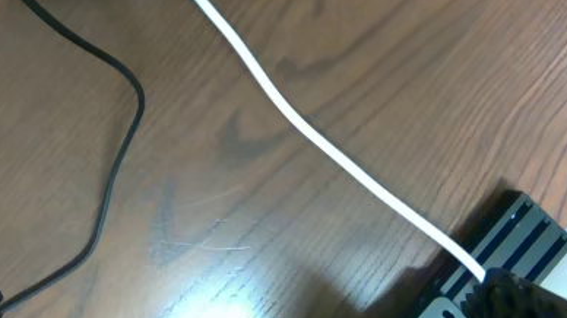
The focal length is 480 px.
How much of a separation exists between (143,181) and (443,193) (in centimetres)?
23.8

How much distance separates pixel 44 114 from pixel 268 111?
0.171 m

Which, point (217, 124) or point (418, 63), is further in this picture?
point (418, 63)

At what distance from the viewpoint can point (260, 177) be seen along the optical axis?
1.220 feet

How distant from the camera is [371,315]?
0.390 m

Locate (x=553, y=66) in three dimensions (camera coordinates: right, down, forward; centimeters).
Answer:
(21.9, -7.6, 41.7)

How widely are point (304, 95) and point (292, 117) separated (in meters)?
0.020

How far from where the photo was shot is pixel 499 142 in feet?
1.341

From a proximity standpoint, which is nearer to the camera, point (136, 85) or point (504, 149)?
point (136, 85)

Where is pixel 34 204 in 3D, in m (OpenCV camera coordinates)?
(-0.189, 0.035, 0.339)

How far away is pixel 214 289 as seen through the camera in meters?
0.366

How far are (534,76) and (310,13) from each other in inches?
7.54

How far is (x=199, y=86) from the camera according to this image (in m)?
0.362

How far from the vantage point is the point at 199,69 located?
36.2 cm

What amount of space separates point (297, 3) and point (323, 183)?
0.143m

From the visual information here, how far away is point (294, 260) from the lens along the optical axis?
37.8 centimetres

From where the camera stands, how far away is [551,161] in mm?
417

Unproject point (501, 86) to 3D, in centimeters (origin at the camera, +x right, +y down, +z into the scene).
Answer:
(17.5, -5.9, 40.8)

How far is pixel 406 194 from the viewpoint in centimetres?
39.4

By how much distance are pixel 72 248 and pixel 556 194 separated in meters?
0.391
